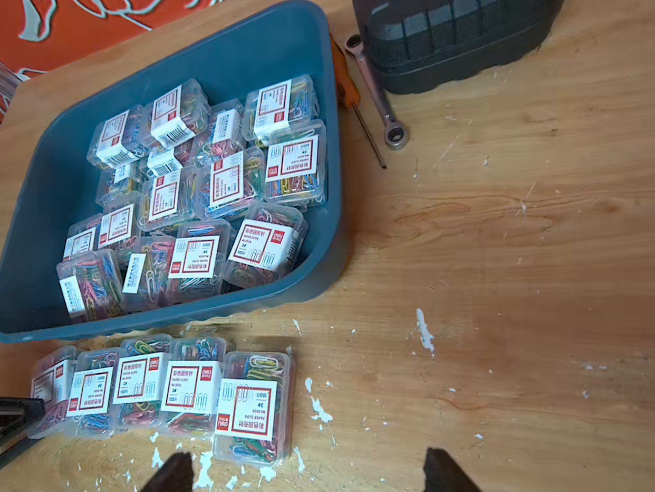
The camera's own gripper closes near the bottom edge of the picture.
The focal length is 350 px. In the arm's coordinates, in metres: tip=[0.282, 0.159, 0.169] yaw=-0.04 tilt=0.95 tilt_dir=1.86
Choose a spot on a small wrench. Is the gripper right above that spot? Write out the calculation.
Small wrench: at (384, 108)
Spot straight below the gripper: (411, 452)
Error right in the image ~ 0.005 m, after correcting for the viewing angle (in raw pixels, the point is left of the landing spot)
Error up in the image ~ 0.253 m
Image right, in the arm's axes = (cos(yaw), sin(yaw)) = (cos(-0.04), sin(-0.04)) = (0.999, -0.040)
Image up, in the arm's axes = (-sin(yaw), cos(yaw)) = (0.040, 0.999)
Move = error right * image right + error up * image up = 0.005 * (0.999, -0.040) + 0.253 * (0.040, 0.999) = (0.015, 0.253) m
New position = tip + move = (0.282, 0.159) + (0.015, 0.253) = (0.297, 0.412) m
Distance to move = sqrt(0.015**2 + 0.253**2) = 0.253 m
Lined up (within 0.02 m)? 0.253 >= 0.02, so no
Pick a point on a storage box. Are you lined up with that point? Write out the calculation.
Storage box: at (198, 69)
Spot straight below the gripper: (411, 452)
Error right in the image ~ -0.164 m
Error up in the image ~ 0.319 m
Image right, in the arm's axes = (cos(yaw), sin(yaw)) = (cos(-0.04), sin(-0.04)) = (0.999, -0.040)
Image up, in the arm's axes = (-sin(yaw), cos(yaw)) = (0.040, 0.999)
Move = error right * image right + error up * image up = -0.164 * (0.999, -0.040) + 0.319 * (0.040, 0.999) = (-0.151, 0.325) m
New position = tip + move = (0.282, 0.159) + (-0.151, 0.325) = (0.131, 0.484) m
Distance to move = sqrt((-0.151)**2 + 0.325**2) = 0.358 m
Lined up (within 0.02 m)? 0.358 >= 0.02, so no
